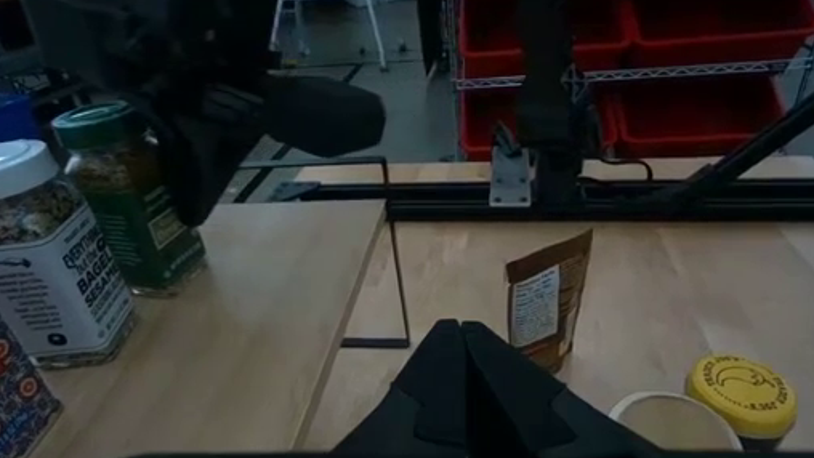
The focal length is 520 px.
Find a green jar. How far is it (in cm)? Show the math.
Pixel: (101, 132)
Opposite edges: (84, 108), (180, 287)
Size in the image = √((180 - 84)² + (287 - 108)²) = 203 px
Physical size ≈ 11.1 cm
Depth = focal length · physical size / size in the image = 520 · 11.1 / 203 = 28.4 cm
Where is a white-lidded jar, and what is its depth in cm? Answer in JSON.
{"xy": [26, 237], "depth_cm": 22.2}
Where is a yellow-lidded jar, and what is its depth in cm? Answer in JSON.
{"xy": [745, 393], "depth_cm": 25.8}
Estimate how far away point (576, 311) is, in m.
0.406
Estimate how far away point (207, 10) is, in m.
0.229
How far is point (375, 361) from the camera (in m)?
0.454
